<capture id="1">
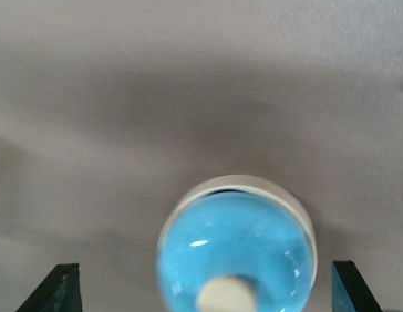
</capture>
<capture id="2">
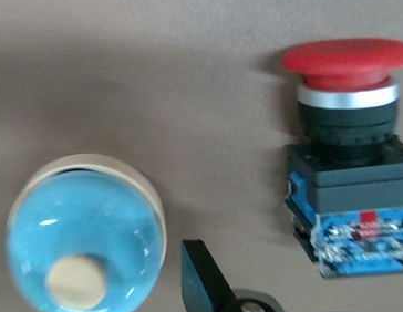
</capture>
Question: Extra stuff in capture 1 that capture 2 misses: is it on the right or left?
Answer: left

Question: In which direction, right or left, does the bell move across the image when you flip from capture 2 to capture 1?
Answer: right

